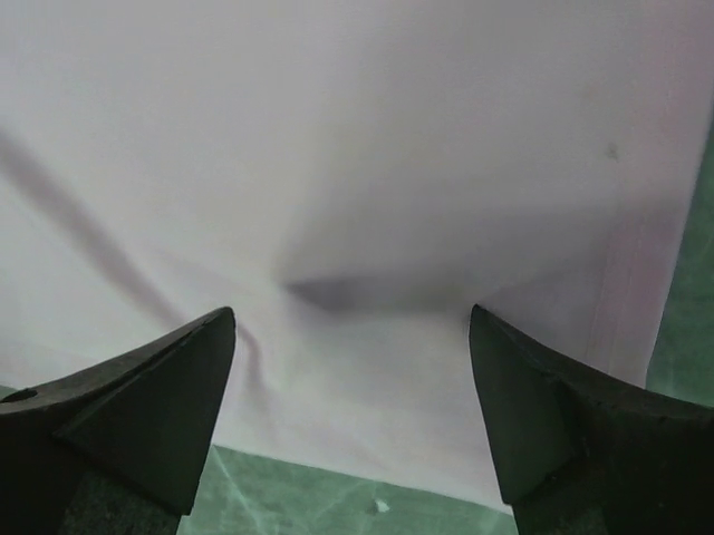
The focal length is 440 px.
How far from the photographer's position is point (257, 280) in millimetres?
176

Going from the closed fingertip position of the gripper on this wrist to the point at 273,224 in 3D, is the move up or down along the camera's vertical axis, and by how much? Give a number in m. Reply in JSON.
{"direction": "up", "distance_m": 0.034}

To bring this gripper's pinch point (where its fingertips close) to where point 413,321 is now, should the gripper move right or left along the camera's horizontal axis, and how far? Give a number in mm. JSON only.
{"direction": "right", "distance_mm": 23}

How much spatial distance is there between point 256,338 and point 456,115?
0.12m

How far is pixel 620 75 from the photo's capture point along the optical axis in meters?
0.11

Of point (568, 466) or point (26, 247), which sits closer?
point (568, 466)

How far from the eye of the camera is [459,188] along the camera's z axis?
13.5 centimetres

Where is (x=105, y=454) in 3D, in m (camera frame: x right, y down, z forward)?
(-0.046, 0.033, 0.076)

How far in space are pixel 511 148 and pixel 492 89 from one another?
1.7cm

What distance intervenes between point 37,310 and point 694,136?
0.29 m

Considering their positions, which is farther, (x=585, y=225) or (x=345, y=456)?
(x=345, y=456)

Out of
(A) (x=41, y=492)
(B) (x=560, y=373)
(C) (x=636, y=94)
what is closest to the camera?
(A) (x=41, y=492)

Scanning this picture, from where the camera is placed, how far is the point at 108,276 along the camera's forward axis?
0.20 meters

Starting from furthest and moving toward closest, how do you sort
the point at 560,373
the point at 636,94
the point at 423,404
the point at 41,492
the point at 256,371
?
1. the point at 256,371
2. the point at 423,404
3. the point at 636,94
4. the point at 560,373
5. the point at 41,492

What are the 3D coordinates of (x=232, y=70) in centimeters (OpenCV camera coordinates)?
(-4.4, -6.4, 14.3)

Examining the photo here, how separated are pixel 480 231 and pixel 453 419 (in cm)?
8.0

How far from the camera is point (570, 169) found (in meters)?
0.12

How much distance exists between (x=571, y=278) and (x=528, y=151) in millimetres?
42

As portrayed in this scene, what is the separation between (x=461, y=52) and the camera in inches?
4.71

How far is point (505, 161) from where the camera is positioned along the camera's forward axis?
127 mm

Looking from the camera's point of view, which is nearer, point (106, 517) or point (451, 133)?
point (106, 517)

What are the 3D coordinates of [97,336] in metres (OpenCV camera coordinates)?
(-0.140, 0.037, 0.226)

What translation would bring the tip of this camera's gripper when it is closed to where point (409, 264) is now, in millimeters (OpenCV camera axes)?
(20, -19, 2)

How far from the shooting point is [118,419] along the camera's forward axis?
0.08m

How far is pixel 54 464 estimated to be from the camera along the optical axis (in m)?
0.06

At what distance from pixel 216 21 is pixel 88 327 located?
0.17 m

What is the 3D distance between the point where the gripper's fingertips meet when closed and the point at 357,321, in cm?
1.9
